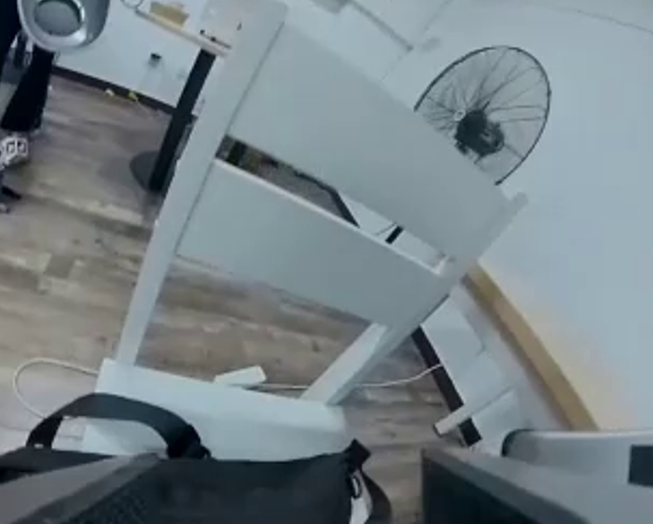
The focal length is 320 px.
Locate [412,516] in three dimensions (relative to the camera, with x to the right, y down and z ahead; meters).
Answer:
(0.328, 0.892, 0.952)

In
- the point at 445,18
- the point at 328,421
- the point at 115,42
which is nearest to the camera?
the point at 328,421

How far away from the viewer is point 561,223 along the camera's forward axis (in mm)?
1442

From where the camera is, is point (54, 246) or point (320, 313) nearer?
point (54, 246)

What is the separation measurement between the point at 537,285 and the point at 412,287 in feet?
4.579

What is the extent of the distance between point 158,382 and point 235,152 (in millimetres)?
1628

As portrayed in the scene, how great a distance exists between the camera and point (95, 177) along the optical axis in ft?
4.411

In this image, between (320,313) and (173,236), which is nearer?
(173,236)

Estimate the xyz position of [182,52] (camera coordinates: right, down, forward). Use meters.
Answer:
(-1.103, -1.697, 2.238)

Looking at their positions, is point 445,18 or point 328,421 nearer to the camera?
point 328,421

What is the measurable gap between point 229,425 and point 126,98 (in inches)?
114.46

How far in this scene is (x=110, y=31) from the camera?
6.404ft

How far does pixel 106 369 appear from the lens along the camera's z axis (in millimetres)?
352

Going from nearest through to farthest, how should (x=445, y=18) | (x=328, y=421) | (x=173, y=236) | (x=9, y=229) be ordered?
1. (x=173, y=236)
2. (x=328, y=421)
3. (x=9, y=229)
4. (x=445, y=18)

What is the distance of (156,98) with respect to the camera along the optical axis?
94.23 inches

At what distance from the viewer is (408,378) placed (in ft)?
5.070

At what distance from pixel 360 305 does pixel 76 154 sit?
1.769 metres

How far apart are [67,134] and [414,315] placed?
80.55 inches

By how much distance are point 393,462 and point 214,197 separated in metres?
1.197

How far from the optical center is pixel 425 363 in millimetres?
1726

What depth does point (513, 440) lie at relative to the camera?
177 mm

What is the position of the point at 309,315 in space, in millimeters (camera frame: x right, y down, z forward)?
(-78, 247, 1475)

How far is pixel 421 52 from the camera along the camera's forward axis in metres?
2.523
